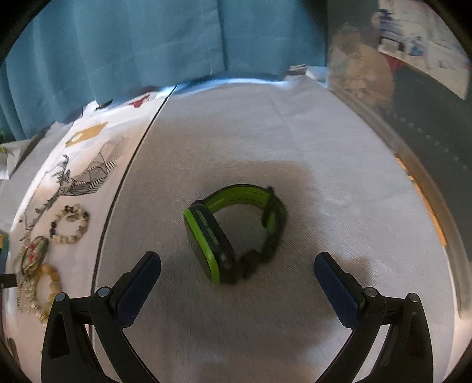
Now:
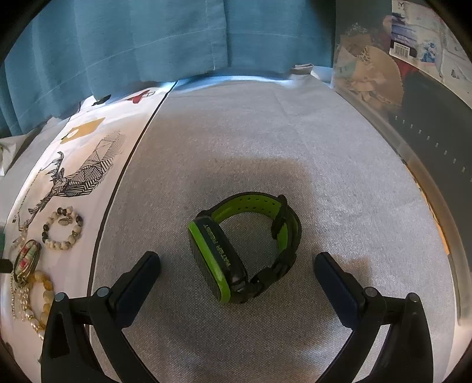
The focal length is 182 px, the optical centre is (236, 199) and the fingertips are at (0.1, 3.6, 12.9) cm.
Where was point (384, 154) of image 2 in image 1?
[375, 148]
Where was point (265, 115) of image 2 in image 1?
[259, 116]
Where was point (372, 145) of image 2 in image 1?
[362, 140]
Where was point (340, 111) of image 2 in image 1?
[333, 109]
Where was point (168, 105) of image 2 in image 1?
[168, 109]
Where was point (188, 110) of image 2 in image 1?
[187, 113]
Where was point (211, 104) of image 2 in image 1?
[208, 107]
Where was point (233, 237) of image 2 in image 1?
[226, 225]
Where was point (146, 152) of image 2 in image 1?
[148, 153]
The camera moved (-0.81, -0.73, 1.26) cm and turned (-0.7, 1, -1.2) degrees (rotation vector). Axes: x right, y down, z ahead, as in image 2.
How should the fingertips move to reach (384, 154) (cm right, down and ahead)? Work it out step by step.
In image 1: (375, 148)
Lens distortion: too large to triangulate
Estimated depth ≈ 16.9 cm
Right of the camera ≈ 18.8 cm
Down from the camera ≈ -5.7 cm
Offset = (right, down, depth) − fingertips = (18.8, -5.7, 16.9) − (0.1, 3.6, 12.9) = (18.7, -9.3, 4.0) cm
Between the fingers? no
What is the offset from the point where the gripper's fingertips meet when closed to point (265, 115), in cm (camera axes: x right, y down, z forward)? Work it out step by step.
In image 1: (259, 116)
Lens distortion: small
Without the rotation = (259, 116) rotated by (0.7, -1, 1.2) degrees = (258, 114)
Shift in x = 258 − 265 = -7 px, too small to triangulate
Estimated depth ≈ 22.1 cm
Right of the camera ≈ 3.7 cm
Down from the camera ≈ -11.1 cm
Offset = (right, down, depth) − fingertips = (3.7, -11.1, 22.1) − (0.1, 3.6, 12.9) = (3.6, -14.7, 9.2) cm
Between the fingers? no
